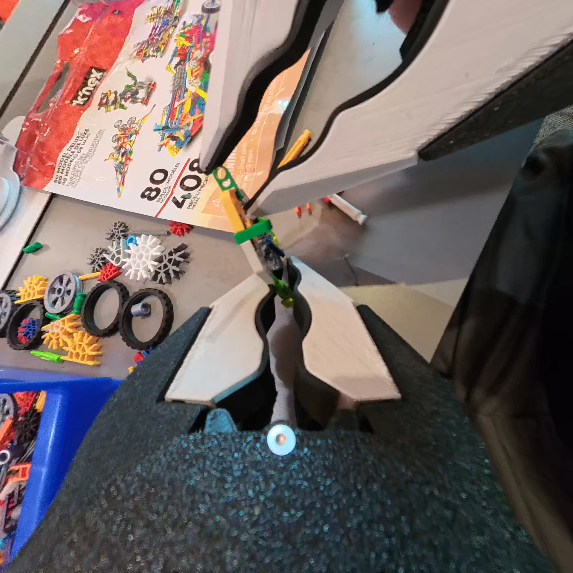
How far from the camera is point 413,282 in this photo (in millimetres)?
131

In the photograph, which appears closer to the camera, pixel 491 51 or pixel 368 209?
pixel 491 51

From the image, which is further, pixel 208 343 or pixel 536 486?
pixel 536 486

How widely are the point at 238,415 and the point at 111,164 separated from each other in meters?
0.269

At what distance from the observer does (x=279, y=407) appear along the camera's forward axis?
13.8cm

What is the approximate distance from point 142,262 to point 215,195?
77 mm

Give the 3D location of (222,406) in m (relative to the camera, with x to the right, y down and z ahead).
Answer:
(-0.017, 0.032, 0.063)

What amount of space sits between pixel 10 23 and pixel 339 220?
66.6 cm

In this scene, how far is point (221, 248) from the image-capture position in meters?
0.174

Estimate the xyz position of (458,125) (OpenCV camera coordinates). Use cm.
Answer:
(4.4, -4.1, 6.1)

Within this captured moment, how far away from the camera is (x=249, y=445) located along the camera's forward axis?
50 millimetres

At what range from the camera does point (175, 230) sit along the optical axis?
187 millimetres

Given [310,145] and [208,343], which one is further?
[310,145]

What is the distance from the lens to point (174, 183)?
0.643 feet

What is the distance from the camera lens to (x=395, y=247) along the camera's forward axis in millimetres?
137

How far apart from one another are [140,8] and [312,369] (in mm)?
424

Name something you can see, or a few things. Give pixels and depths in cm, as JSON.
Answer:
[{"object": "table", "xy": [387, 248], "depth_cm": 13.8}, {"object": "model", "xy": [252, 231], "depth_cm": 8.7}]

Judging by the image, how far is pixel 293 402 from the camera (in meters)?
0.137
